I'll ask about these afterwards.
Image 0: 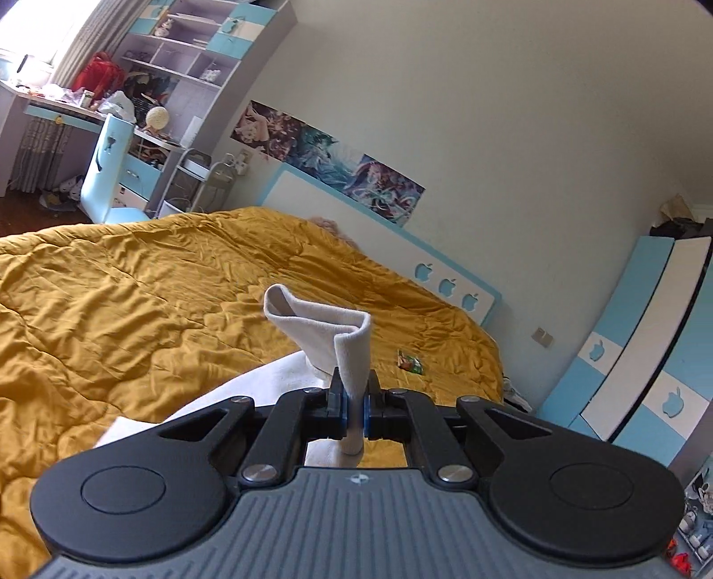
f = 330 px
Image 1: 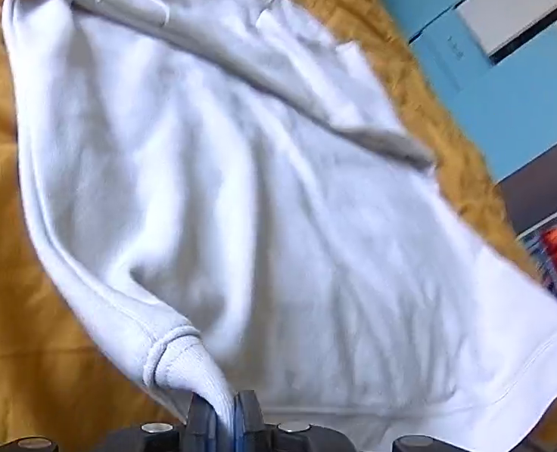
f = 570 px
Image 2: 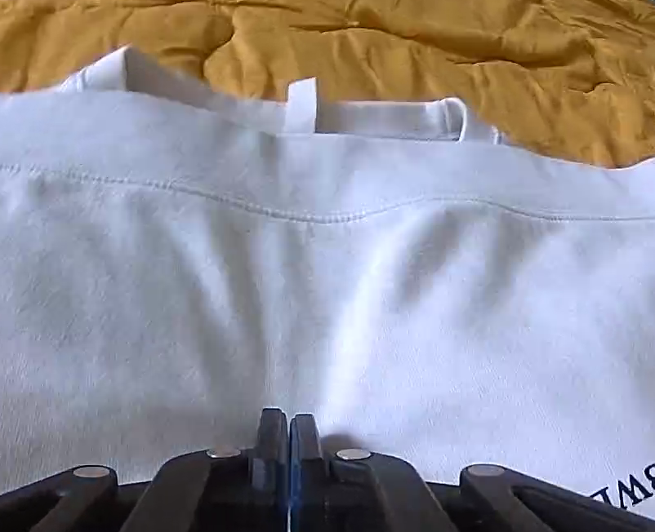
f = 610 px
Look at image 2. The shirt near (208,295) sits 0.18 m from the camera.
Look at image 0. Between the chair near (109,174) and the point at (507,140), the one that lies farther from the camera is the point at (507,140).
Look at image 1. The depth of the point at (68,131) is 0.23 m.
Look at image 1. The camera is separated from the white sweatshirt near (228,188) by 0.29 m.
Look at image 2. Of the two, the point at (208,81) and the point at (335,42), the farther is the point at (335,42).
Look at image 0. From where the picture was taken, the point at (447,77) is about 1.74 m away.
